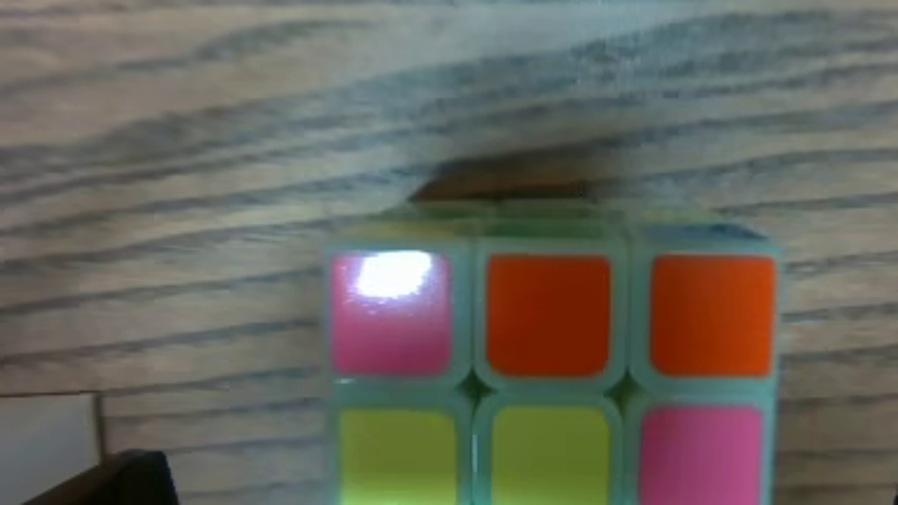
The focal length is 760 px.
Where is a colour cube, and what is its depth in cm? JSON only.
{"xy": [553, 326], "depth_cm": 9.0}
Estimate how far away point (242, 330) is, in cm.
15.0
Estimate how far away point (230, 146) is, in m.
0.15
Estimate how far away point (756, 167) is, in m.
0.14
